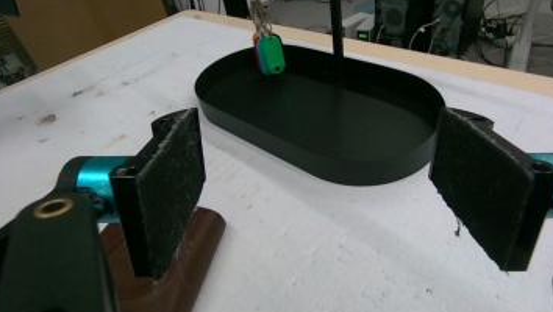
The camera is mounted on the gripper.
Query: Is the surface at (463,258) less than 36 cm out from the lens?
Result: Yes
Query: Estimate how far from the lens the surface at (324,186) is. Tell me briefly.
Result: Roughly 29.1 cm.
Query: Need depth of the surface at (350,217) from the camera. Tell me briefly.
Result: 26.2 cm or so.
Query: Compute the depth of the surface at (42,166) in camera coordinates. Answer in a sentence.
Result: It's roughly 38.8 cm from the lens.
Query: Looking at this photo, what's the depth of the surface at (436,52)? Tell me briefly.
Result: Roughly 162.5 cm from the viewpoint.
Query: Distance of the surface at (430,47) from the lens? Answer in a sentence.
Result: The camera is 162.8 cm from the surface at (430,47).
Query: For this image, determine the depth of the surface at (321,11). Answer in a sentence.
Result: It's about 249.2 cm away.
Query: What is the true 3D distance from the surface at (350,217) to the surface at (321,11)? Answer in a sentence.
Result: They're about 251.3 cm apart.
